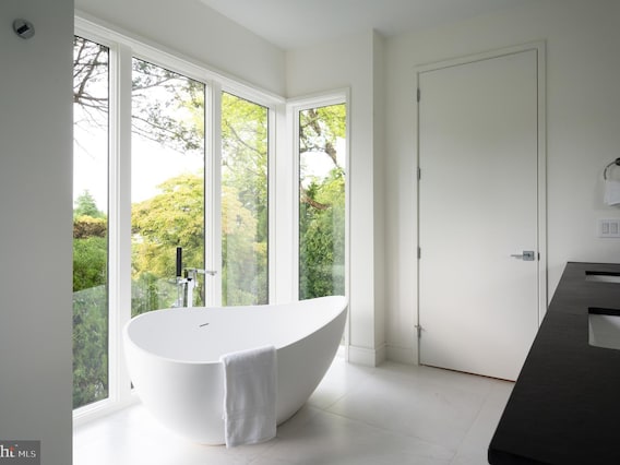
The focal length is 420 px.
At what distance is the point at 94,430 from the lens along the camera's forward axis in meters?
2.34

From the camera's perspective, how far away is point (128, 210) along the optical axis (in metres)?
2.60

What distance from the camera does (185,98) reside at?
118 inches

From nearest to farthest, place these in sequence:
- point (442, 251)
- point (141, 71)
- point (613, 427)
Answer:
1. point (613, 427)
2. point (141, 71)
3. point (442, 251)

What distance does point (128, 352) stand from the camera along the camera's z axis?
2068 millimetres

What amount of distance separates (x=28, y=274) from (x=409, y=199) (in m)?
2.75

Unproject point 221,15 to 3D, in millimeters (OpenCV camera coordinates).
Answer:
(-667, -1628, 3142)

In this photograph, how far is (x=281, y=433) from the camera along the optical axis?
2.33m

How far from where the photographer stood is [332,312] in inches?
117

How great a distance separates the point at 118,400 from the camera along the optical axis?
2599 mm

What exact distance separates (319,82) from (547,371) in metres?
3.29

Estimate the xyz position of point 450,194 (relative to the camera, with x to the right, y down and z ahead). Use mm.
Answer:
(1096, -294, 3246)

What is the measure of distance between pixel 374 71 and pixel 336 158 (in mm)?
774

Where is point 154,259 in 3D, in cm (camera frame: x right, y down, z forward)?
(-103, 18, 279)

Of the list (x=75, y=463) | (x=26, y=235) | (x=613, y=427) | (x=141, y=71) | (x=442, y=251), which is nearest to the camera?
(x=613, y=427)

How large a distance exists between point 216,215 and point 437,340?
2000mm

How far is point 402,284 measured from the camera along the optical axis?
3484 mm

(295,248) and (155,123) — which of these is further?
(295,248)

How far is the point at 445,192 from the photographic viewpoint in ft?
10.7

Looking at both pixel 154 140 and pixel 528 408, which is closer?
pixel 528 408

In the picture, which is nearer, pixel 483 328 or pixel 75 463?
pixel 75 463

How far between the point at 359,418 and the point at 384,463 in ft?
1.57

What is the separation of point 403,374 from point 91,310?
7.34 ft
